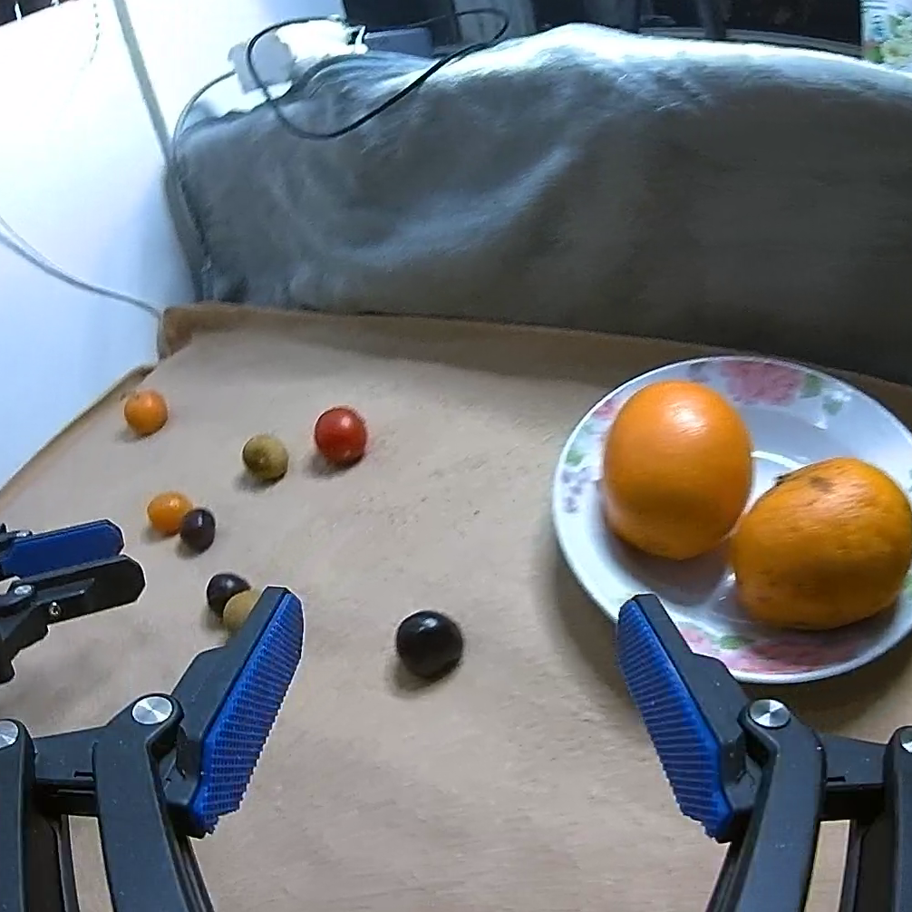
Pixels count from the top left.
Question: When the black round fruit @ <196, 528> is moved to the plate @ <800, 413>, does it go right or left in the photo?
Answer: Right

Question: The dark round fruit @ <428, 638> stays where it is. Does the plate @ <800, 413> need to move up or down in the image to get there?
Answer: Down

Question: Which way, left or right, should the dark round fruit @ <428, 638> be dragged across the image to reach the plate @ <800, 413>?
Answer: Right

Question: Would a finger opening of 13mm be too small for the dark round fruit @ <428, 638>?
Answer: Yes

